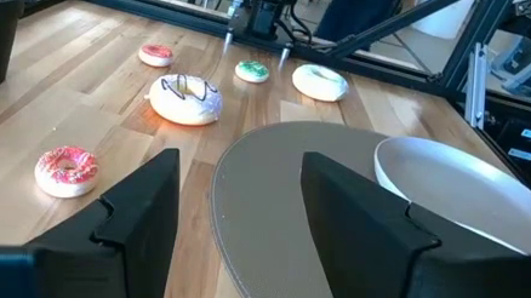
(1) Any idea how wide the pink large donut seen at x=70, y=176 is?
1. 45 mm
2. 26 mm
Solution: 1. 45 mm
(2) Say how far the green mini donut seen at x=253, y=70 is from the pink large donut seen at x=70, y=176.
1. 356 mm
2. 216 mm
Solution: 1. 356 mm
(3) What is the distance between the camera and the pink large donut seen at x=70, y=176?
1. 296 mm
2. 484 mm
3. 793 mm
4. 181 mm
Solution: 1. 296 mm
(4) How far away does the green mini donut seen at x=253, y=70 sit from the point where this was shot?
1. 592 mm
2. 1141 mm
Solution: 1. 592 mm
